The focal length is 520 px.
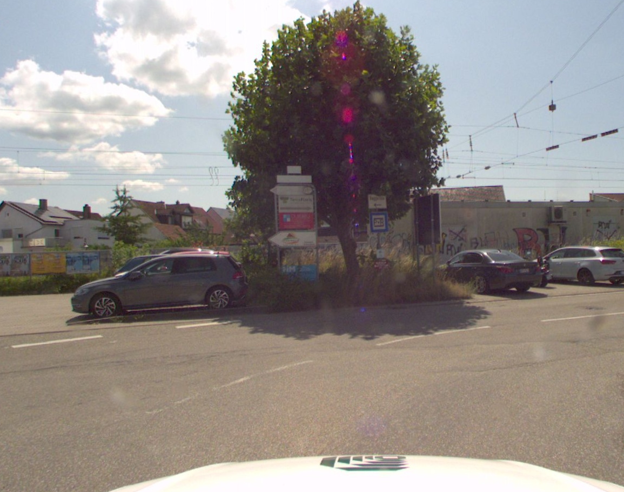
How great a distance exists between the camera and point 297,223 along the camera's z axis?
15107 mm

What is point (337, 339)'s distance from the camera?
9412 millimetres

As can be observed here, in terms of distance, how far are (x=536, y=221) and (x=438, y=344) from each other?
18173mm

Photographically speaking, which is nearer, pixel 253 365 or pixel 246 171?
pixel 253 365

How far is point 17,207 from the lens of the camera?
209ft

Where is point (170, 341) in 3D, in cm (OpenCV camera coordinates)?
(-254, 173, 984)

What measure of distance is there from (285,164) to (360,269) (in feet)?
13.0

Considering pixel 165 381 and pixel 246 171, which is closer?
pixel 165 381

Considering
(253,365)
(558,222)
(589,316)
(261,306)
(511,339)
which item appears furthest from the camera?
(558,222)

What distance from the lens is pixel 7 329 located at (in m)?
11.7

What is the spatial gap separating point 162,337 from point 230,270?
3.50 meters

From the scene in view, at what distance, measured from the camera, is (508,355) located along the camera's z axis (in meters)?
7.45

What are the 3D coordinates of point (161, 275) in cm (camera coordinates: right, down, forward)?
(-358, 73, 1307)

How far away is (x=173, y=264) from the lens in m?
13.2

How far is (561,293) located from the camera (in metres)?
15.5

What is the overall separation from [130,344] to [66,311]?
592 centimetres

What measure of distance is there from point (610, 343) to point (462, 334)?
2.45 metres

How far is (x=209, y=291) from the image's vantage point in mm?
13382

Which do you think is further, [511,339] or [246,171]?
[246,171]

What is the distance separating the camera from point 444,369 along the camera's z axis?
6.73 m

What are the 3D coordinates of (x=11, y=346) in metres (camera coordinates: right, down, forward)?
(-5.33, 1.79, 9.86)

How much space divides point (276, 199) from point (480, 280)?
6982mm

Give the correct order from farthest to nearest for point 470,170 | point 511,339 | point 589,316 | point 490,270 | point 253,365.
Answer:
1. point 470,170
2. point 490,270
3. point 589,316
4. point 511,339
5. point 253,365
